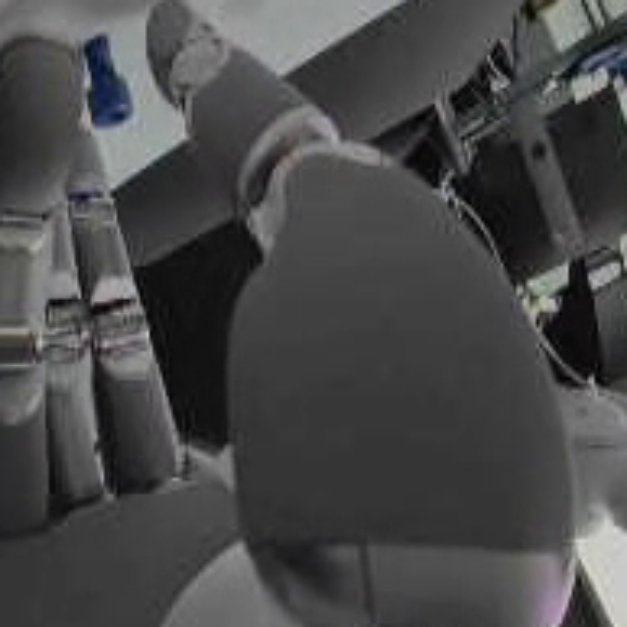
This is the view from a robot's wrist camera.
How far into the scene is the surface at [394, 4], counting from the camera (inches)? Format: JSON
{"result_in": 7.9}
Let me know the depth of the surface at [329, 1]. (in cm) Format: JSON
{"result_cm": 16.3}
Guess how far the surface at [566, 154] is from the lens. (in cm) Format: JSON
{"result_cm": 102.8}
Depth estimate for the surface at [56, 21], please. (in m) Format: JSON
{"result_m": 0.087}
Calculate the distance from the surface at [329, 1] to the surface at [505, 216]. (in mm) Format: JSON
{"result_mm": 1147}
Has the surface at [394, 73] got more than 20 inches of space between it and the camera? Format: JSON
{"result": false}
